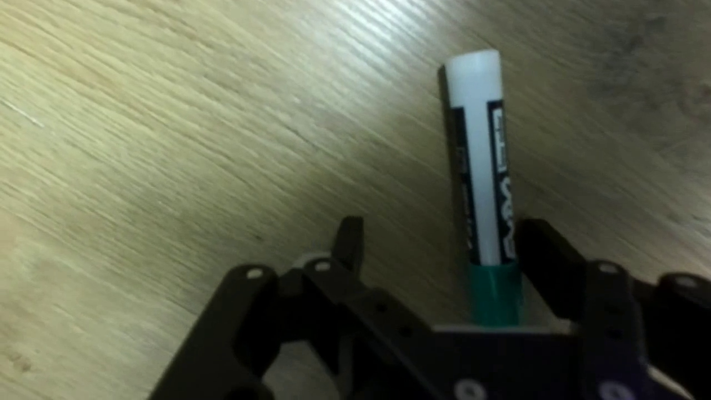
Q: Find the depth of point x=75, y=111. Give it in cm.
A: 15.9cm
Q: how far the marker @ x=485, y=180 from point x=532, y=132
Give it in cm.
A: 3.5cm
Q: Estimate the camera's range to the marker @ x=485, y=180. Give it in cm.
A: 14.9cm
Q: Tell me if point x=532, y=132 is beyond 30cm from the camera.
A: no
Q: how far away is point x=107, y=148 from the camera in this shot
Give it in cm.
A: 16.2cm
Q: How far is it from point x=371, y=58 over to point x=230, y=187? Give it in cm.
A: 7.6cm
